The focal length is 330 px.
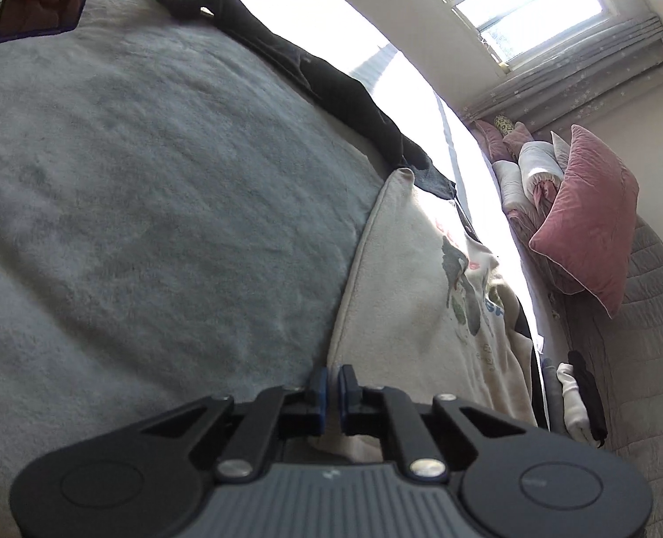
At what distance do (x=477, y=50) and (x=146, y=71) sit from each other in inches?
99.67

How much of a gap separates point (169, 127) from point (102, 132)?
0.041m

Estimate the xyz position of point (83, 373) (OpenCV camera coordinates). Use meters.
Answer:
(-0.085, 0.033, 0.084)

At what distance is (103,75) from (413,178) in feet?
1.025

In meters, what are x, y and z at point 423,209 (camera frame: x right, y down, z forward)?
(0.107, -0.071, 0.371)

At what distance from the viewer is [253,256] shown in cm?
16.3

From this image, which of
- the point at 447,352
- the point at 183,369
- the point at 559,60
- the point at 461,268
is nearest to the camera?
the point at 183,369

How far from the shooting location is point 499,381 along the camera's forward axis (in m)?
0.322

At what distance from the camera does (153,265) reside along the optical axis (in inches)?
4.83

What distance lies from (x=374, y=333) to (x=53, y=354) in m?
0.167

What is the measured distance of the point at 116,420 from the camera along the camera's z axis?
0.280 ft

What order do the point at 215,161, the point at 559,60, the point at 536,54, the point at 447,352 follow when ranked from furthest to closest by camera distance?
the point at 536,54
the point at 559,60
the point at 447,352
the point at 215,161

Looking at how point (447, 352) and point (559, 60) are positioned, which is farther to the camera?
point (559, 60)

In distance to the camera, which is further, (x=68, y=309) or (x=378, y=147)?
(x=378, y=147)

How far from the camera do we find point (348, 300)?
0.196m

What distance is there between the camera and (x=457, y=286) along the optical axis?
35.0cm

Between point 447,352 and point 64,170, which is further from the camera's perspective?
point 447,352

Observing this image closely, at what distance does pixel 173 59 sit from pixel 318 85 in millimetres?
168

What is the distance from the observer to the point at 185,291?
129 mm

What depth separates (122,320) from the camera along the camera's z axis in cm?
10.3

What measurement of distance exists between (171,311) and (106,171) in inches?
2.89

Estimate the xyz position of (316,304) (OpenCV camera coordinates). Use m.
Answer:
(-0.009, 0.020, 0.183)

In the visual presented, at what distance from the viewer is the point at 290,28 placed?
15.09 inches
